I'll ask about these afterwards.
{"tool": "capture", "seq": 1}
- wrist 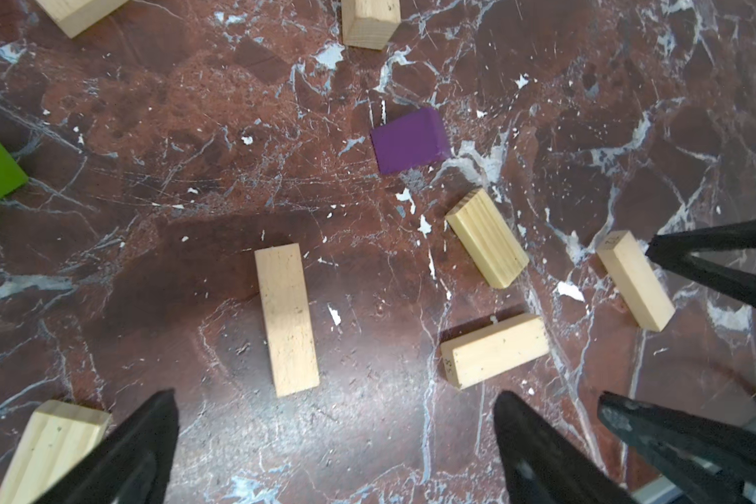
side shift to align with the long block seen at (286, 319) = left: 0.03 metres
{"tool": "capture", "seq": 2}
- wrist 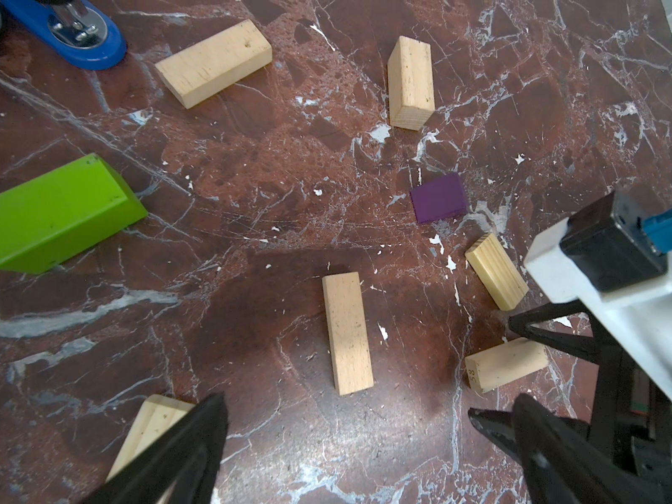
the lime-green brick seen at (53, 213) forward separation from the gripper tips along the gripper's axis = 0.08 metres
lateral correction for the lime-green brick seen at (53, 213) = left
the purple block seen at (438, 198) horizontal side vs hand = right
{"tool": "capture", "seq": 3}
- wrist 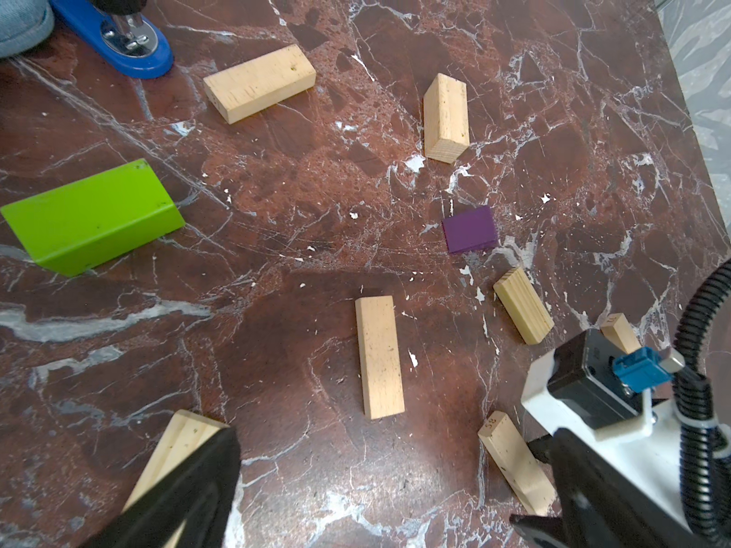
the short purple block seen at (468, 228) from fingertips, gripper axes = right: 0.06 metres; up: 0.00 metres; forward: 0.19 metres
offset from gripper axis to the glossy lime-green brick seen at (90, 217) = left: 0.15 metres; up: 0.04 metres
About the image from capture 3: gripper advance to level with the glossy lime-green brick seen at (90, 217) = 0.09 metres
